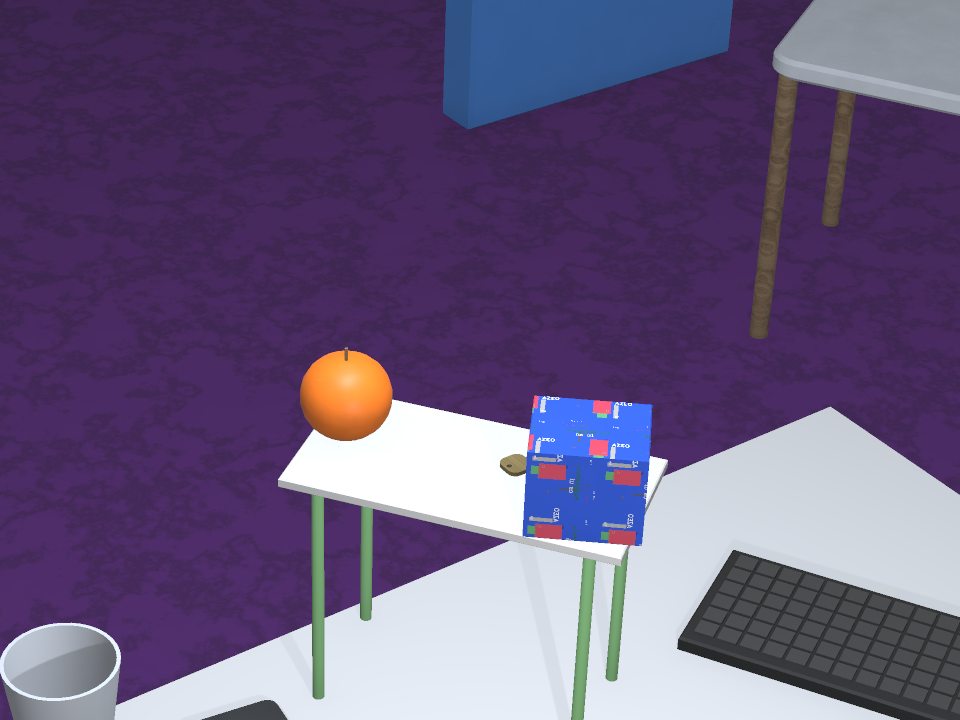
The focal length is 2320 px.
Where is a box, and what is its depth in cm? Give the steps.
Position in the image: (587, 470)
Endpoints: (581, 540), (592, 400)
Apparent size = sqrt((592 - 581)^2 + (540 - 400)^2) = 140 px
Actual size: about 9.8 cm
Depth = focal length * actual size / apparent size = 2320 * 9.8 / 140 = 162.4 cm
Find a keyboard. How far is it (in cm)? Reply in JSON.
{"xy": [829, 639], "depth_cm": 183.9}
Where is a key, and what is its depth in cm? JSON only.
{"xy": [514, 464], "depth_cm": 169.0}
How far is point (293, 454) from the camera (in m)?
3.19
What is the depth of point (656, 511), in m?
2.00
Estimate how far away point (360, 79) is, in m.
4.17
